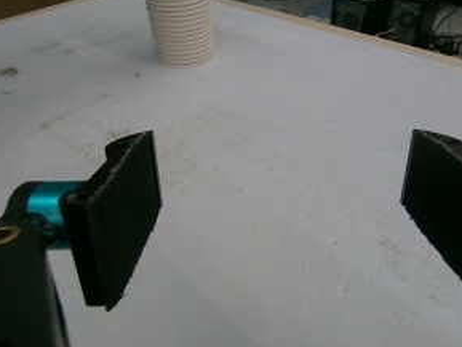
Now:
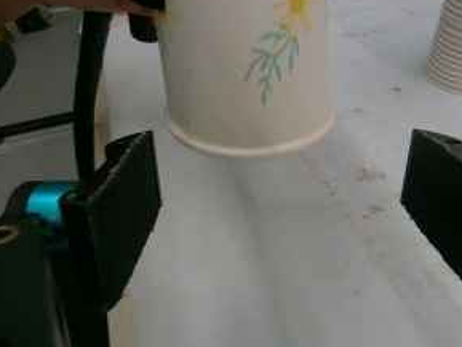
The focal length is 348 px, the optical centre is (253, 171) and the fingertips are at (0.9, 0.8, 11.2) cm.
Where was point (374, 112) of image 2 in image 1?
[119, 93]
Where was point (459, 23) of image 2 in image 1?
[161, 16]
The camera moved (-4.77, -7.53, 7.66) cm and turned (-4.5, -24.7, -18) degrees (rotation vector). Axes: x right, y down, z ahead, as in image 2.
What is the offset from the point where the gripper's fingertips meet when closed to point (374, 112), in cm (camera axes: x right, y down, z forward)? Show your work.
Same point in image 1: (119, 93)
Lens distortion: small
With the camera's turn undone = (119, 93) rotated by (4.5, 24.7, 18) degrees = (305, 55)
Parallax in x = 305 - 374 = -69 px
Pixels from centre = 305 - 253 = 52 px
Depth = (focal length * move right - pixels from centre * move ahead) / parallax = (348 * (-4.77) - 52 * 7.66) / (-69) = (-1659.96 - 398.32) / (-69) = -2058.28 / (-69) = 29.8 cm
Right of the camera = (x - centre x) * depth / focal length = (374 - 253) * 29.8 / 348 = 10.4 cm
Down from the camera = (y - centre y) * depth / focal length = (112 - 171) * 29.8 / 348 = -5.1 cm
Offset = (right, down, depth) - fingertips = (10.4, -5.1, 29.8) - (0.9, 0.8, 11.2) = (9.5, -5.9, 18.6) cm
Between the fingers? no
